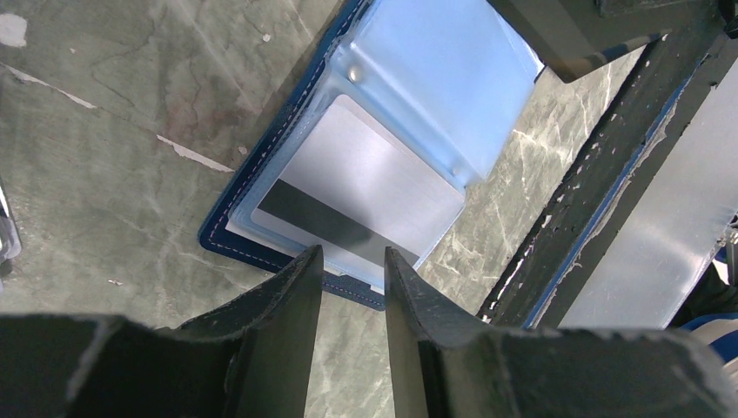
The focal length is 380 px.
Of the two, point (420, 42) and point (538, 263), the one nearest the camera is point (420, 42).
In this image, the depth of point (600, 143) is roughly 10.1 inches.
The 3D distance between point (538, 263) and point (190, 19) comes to 10.3 inches.
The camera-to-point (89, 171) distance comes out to 4.1 inches.
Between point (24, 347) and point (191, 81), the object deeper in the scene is point (191, 81).
